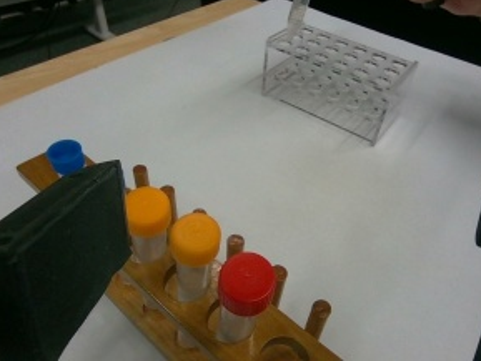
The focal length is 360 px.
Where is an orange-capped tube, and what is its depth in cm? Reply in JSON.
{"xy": [148, 208], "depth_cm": 15.8}
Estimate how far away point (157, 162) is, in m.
0.355
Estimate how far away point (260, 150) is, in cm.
38.0
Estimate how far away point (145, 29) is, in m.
0.614
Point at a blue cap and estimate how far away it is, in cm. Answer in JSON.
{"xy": [65, 157], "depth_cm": 18.4}
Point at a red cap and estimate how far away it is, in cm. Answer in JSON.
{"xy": [247, 275], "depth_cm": 13.1}
